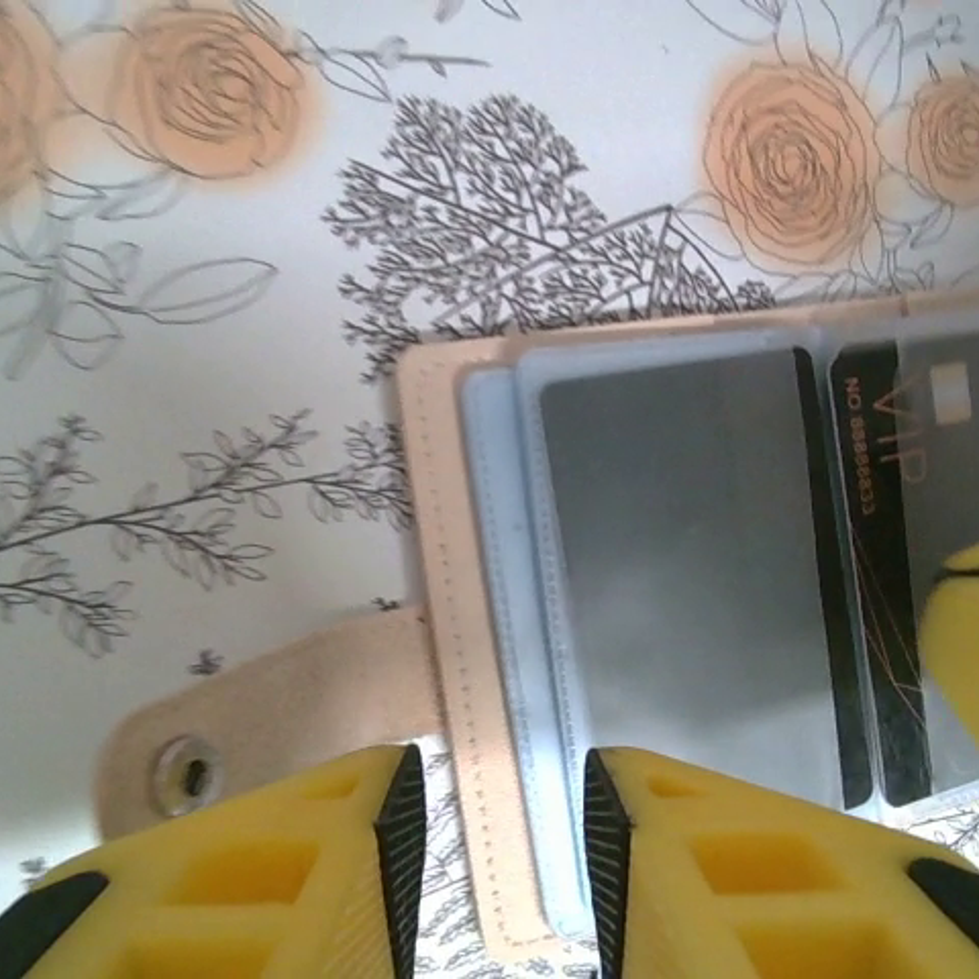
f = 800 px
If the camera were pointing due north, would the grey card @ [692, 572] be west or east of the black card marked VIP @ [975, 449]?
West
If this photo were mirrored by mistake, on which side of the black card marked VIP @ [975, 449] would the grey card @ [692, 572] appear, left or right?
Right
